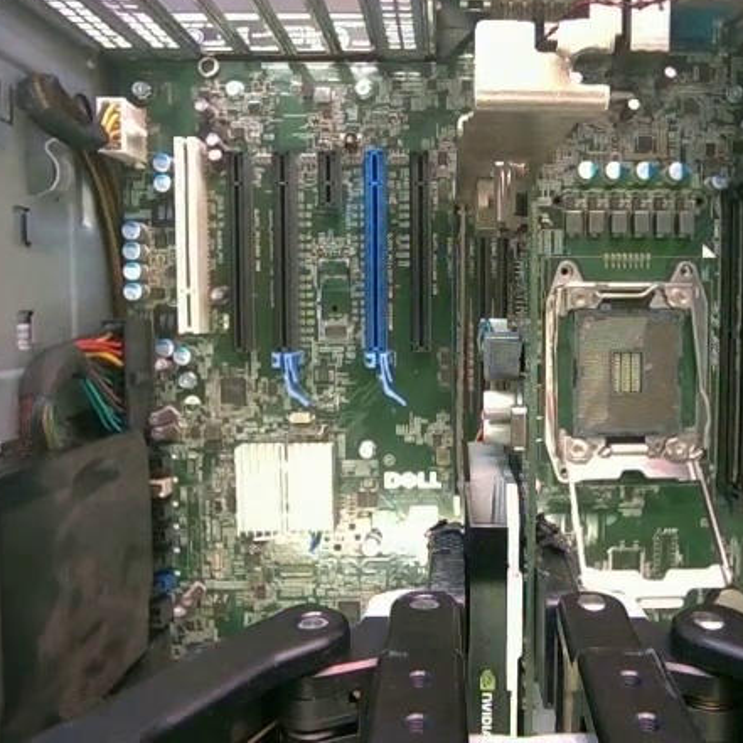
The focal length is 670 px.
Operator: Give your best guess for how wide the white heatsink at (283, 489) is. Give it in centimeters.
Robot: approx. 4.5 centimeters
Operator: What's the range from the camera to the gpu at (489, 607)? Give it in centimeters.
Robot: approx. 12.9 centimeters
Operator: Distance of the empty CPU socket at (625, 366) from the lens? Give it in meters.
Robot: approx. 0.308 meters
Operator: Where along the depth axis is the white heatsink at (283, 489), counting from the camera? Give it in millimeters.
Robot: approx. 303 millimeters
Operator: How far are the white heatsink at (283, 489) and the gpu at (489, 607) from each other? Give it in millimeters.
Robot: approx. 195 millimeters
